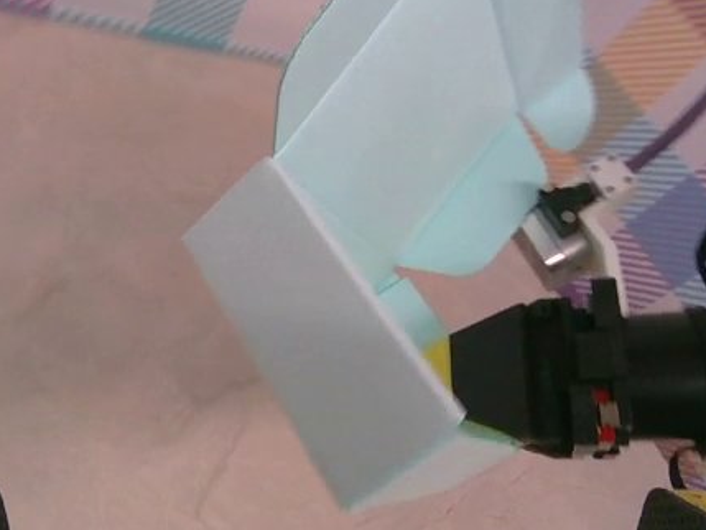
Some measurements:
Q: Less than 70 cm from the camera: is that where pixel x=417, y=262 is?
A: yes
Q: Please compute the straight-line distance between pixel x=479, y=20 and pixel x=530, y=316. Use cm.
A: 13 cm
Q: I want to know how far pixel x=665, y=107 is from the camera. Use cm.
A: 70 cm
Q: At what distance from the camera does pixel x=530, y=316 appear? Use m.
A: 0.29 m
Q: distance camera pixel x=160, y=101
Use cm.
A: 53 cm
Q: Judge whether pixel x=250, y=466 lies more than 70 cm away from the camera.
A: no
